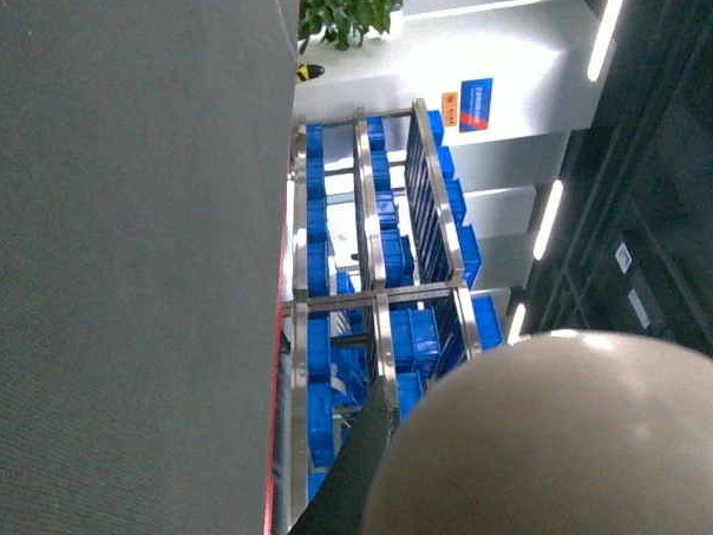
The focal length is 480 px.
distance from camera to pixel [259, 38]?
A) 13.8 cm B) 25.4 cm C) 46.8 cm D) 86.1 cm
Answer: D
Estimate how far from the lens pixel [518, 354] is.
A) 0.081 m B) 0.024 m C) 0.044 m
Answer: A
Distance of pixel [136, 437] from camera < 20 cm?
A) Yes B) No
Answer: B
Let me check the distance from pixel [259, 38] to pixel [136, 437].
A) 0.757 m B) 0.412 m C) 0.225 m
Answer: A
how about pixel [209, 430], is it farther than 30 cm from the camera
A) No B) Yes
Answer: B
